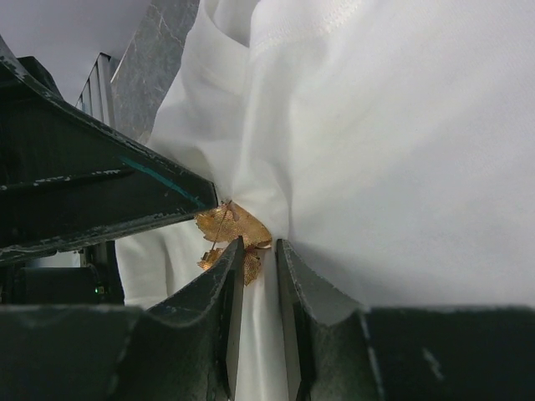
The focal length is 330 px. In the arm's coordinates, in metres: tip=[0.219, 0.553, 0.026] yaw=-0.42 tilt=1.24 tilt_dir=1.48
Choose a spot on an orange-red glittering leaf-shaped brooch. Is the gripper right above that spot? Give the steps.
Orange-red glittering leaf-shaped brooch: pixel (227, 221)
Where the gripper would land: (262, 247)
Gap right in the picture ~ -0.013 m
Gap up in the picture ~ 0.012 m
Picture right, in the arm's axes = (cos(yaw), sin(yaw)) = (cos(-0.42), sin(-0.42)) = (0.913, -0.408)
Picture up, in the arm's axes = (-sin(yaw), cos(yaw)) = (0.408, 0.913)
Move = gap right * picture right + gap up * picture up = -0.013 * (0.913, -0.408) + 0.012 * (0.408, 0.913) = (-0.007, 0.016) m
Goal = tip + move = (0.219, 0.553) + (-0.007, 0.016) = (0.212, 0.569) m
Length of the move = sqrt((-0.007)**2 + 0.016**2) = 0.017 m
Lined up (within 0.02 m)? 0.017 < 0.02, so yes
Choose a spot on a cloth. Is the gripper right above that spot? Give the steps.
Cloth: pixel (366, 125)
Where the gripper would land: (262, 247)
Gap right in the picture ~ 0.051 m
Gap up in the picture ~ 0.045 m
Picture right, in the arm's axes = (cos(yaw), sin(yaw)) = (cos(-0.42), sin(-0.42)) = (0.913, -0.408)
Picture up, in the arm's axes = (-sin(yaw), cos(yaw)) = (0.408, 0.913)
Move = gap right * picture right + gap up * picture up = 0.051 * (0.913, -0.408) + 0.045 * (0.408, 0.913) = (0.065, 0.020) m
Goal = tip + move = (0.219, 0.553) + (0.065, 0.020) = (0.284, 0.573) m
Length of the move = sqrt(0.065**2 + 0.020**2) = 0.068 m
Lined up (within 0.02 m)? 0.068 >= 0.02, so no
